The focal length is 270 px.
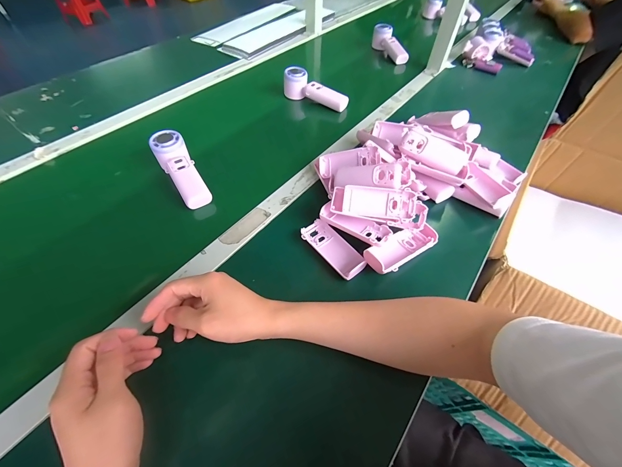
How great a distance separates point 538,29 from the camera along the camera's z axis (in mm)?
1151

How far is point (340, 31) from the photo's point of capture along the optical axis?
1.33m

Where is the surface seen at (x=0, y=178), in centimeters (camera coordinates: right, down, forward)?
(-55.9, -9.9, 49.1)

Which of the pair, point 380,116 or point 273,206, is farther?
point 380,116

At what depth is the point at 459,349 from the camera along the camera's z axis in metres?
0.27

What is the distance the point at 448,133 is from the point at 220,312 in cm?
51.3

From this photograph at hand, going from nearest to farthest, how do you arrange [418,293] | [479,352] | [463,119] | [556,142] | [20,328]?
1. [479,352]
2. [418,293]
3. [463,119]
4. [556,142]
5. [20,328]

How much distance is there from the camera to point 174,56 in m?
0.82

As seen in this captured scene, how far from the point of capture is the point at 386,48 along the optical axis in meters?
0.82

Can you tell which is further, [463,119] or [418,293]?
[463,119]

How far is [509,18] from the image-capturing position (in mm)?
1124

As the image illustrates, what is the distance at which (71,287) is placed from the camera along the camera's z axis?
942mm

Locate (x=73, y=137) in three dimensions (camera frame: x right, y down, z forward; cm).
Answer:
(-48.5, -19.7, 55.8)

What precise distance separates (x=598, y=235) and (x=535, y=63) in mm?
539

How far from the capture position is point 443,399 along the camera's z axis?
758mm

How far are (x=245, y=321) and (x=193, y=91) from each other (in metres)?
0.67

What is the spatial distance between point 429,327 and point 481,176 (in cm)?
32.1

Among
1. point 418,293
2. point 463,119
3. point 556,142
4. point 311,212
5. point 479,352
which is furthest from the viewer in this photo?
point 556,142

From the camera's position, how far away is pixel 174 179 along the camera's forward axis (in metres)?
0.46

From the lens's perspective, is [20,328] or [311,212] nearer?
[311,212]

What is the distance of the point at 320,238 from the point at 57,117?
2.169ft

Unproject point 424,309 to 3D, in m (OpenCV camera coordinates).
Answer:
(0.124, 0.082, 0.298)

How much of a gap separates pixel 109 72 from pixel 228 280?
77.4cm
